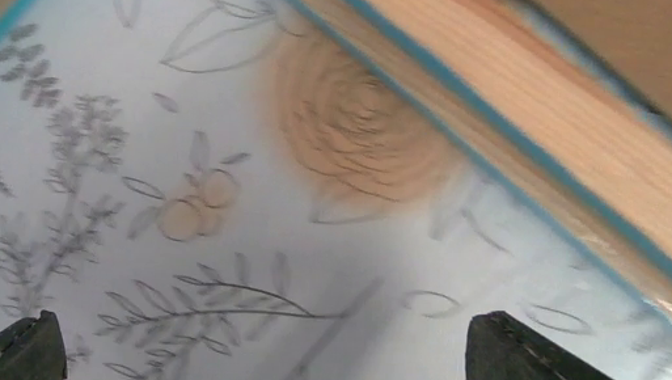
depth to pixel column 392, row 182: 12.1 cm
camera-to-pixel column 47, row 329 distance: 8.7 cm
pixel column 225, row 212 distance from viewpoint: 11.9 cm
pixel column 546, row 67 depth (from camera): 10.2 cm
